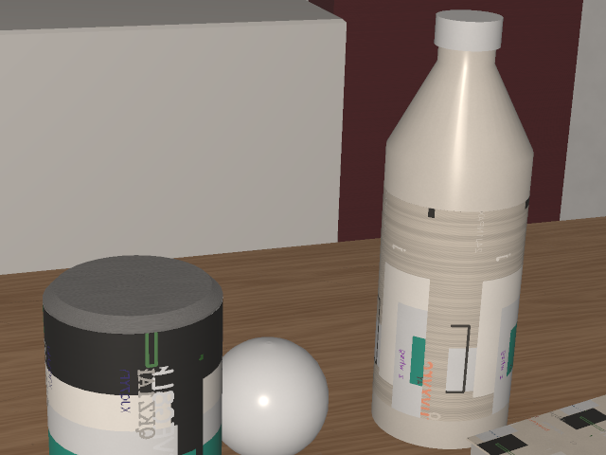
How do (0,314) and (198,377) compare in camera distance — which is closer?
(198,377)

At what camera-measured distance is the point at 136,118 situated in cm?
139.2

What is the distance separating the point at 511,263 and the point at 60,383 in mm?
226

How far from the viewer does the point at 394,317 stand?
58.1 cm

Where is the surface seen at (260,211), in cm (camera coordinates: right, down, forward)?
(-5.1, -1.9, 148.3)

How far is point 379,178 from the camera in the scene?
3.168 m

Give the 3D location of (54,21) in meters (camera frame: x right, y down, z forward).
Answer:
(-0.276, -0.229, 1.371)

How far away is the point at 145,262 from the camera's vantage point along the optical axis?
1.558 feet

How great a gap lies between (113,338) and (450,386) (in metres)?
0.206

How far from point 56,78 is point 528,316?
29.94 inches

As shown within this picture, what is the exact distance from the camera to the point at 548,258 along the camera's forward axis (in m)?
0.832

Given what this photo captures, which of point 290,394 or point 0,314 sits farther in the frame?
point 0,314

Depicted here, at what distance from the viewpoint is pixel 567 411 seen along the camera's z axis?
604 millimetres

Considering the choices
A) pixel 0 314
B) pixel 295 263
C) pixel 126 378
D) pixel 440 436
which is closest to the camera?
pixel 126 378

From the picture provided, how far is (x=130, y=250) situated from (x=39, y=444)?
868mm

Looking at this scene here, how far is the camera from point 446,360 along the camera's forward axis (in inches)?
22.57

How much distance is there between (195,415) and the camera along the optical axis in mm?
448

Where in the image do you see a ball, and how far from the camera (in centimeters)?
(272, 397), 54.4 centimeters
